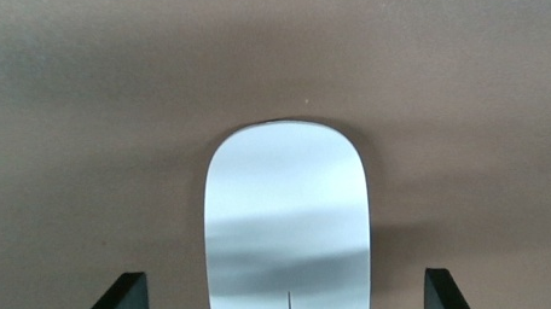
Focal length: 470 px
how far to the mouse seen at [286, 256] from gripper tips in each direction
[millimeters] Format: JSON Positive means right and down and forward.
=> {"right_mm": -1, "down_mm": -6, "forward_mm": 6}
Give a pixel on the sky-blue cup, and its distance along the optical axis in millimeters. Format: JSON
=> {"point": null, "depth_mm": null}
